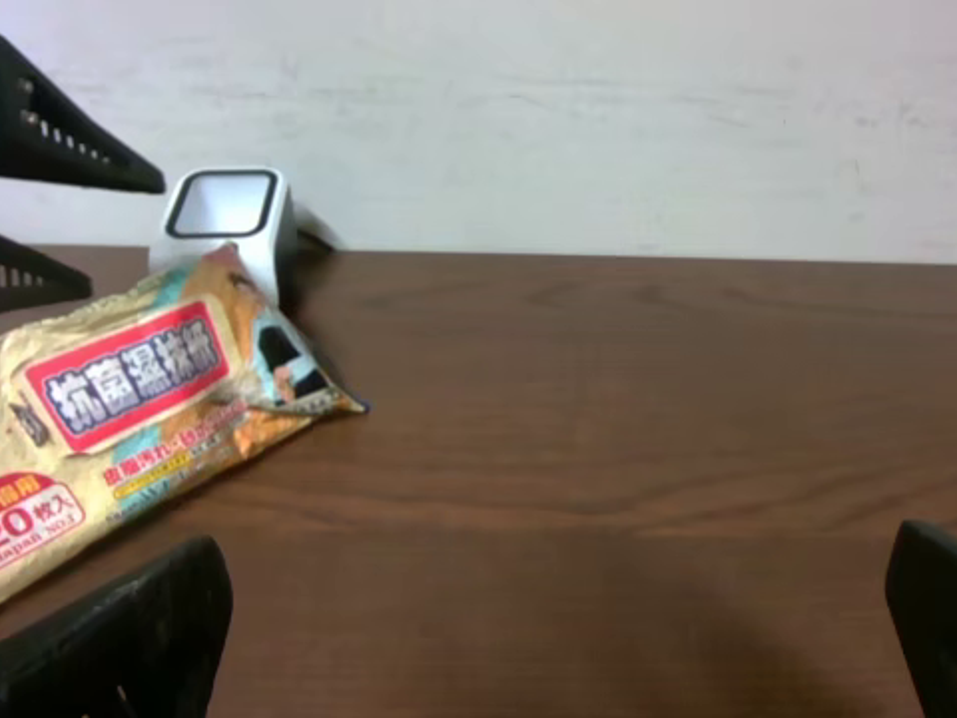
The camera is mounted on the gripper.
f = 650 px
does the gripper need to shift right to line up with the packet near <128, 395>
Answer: Nope
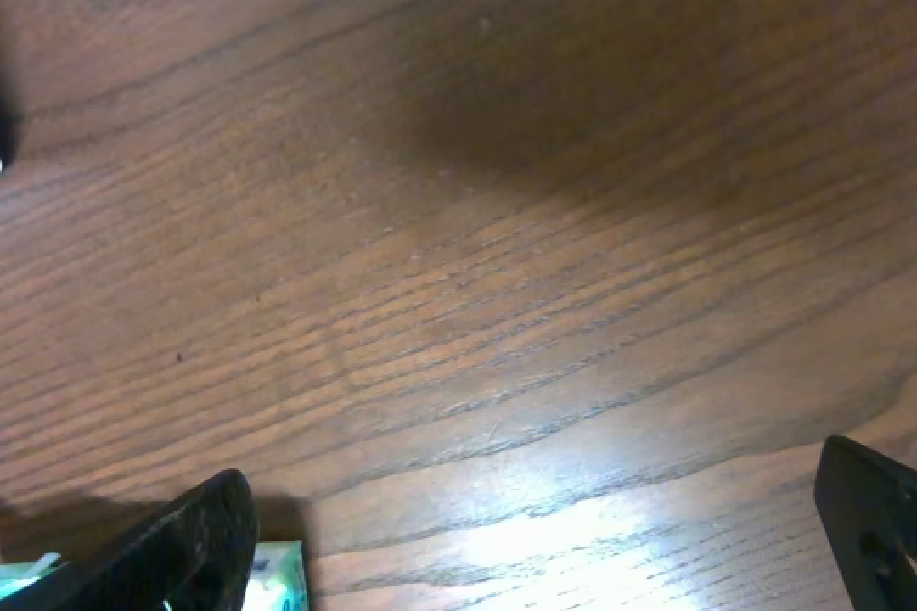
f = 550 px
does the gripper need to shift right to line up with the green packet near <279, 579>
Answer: Nope
